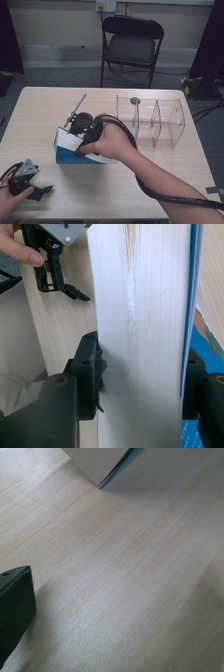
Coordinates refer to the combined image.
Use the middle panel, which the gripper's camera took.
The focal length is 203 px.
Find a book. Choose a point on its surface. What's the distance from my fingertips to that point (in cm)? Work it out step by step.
Where the fingertips would meet: pixel (128, 351), depth ~ 11.2 cm
Book: pixel (139, 317), depth ~ 8.0 cm
Forward = object depth - fingertip depth = 8.0 - 11.2 = -3.2 cm
Right of the fingertips ~ 0.2 cm
Down from the fingertips ~ -1.6 cm
Distance = sqrt(forward**2 + right**2 + down**2) = sqrt((-3.2)**2 + 0.2**2 + (-1.6)**2) = 3.6 cm
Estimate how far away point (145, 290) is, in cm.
7.7
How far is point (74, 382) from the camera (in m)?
0.070
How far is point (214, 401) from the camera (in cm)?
6.5
